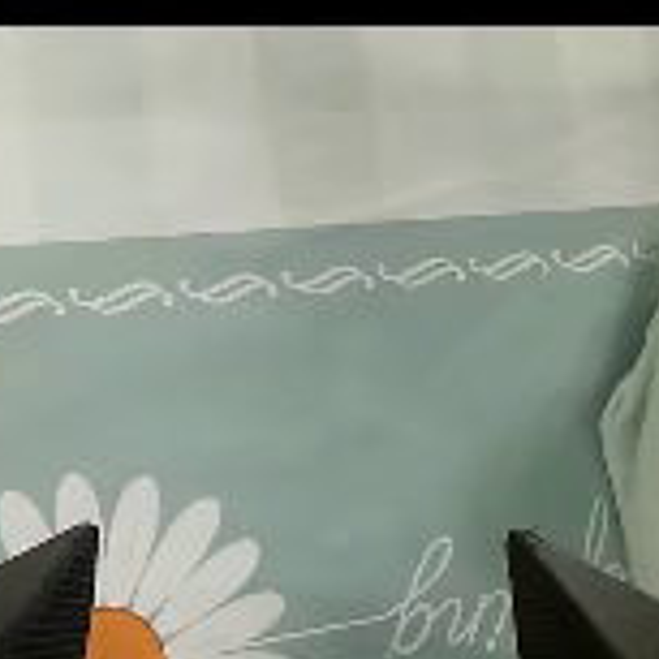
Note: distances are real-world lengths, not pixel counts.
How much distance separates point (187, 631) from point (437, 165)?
18.2 cm

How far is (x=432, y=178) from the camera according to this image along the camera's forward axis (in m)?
0.372

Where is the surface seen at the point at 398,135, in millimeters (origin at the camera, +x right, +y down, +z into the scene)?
(24, -68, 369)

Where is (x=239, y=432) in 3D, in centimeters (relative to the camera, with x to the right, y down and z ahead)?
(-2.9, 3.3, 33.3)

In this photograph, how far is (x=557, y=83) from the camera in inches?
15.55

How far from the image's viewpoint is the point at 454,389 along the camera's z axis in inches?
14.28

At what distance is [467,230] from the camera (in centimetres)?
37.4

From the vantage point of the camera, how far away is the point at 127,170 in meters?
0.333

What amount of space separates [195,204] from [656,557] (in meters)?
0.211

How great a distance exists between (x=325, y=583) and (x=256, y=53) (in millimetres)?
178

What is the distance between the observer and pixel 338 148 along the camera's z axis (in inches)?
14.18

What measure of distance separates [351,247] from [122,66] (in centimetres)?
9.5

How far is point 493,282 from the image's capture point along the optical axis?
0.374 metres

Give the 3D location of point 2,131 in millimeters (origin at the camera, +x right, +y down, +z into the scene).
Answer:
(-100, -61, 321)

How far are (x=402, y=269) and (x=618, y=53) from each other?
128mm

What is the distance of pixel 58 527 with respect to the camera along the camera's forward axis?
308 millimetres

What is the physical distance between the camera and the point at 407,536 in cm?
34.8

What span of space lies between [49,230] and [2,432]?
64 millimetres
